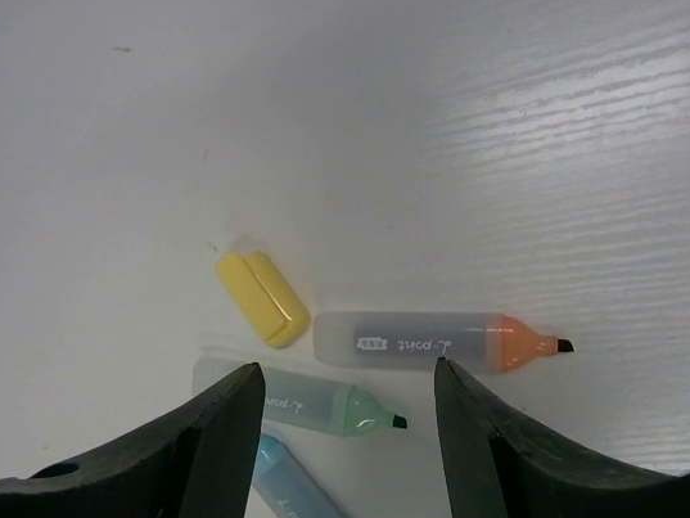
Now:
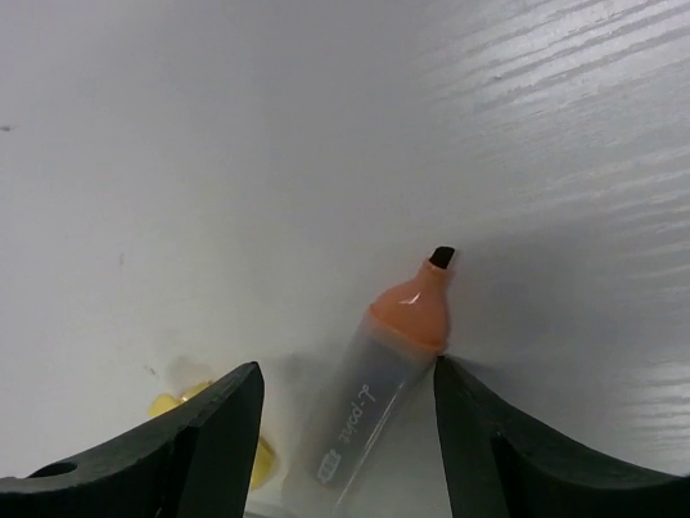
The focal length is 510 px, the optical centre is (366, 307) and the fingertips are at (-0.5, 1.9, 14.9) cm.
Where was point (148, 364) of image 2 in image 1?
[212, 241]
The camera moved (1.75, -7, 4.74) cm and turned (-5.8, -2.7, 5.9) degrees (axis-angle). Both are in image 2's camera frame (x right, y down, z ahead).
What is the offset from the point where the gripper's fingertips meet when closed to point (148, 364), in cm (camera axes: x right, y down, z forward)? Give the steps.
Match in image 1: (212, 241)
Lens distortion: small
With the camera's turn undone = (212, 241) rotated by (5.8, 2.7, -5.9) degrees = (227, 204)
Parallax in y = 204 - 364 = -160 px
Pixels from centre = 204 - 307 = -103 px
Depth = (focal length * move down - pixels from centre * move ahead) / parallax = (510 * (-7) - (-103) * 4.74) / (-160) = (-3570 - (-488.22)) / (-160) = -3081.78 / (-160) = 19.3 cm
Right of the camera = (x - centre x) * depth / focal length = (148 - 366) * 19.3 / 510 = -8.2 cm
Down from the camera = (y - centre y) * depth / focal length = (364 - 307) * 19.3 / 510 = 2.2 cm
From the fingertips = (right, down, depth) - fingertips = (-8.2, 2.2, 19.3) - (-0.5, 1.9, 14.9) = (-7.7, 0.3, 4.4) cm
Between the fingers? no
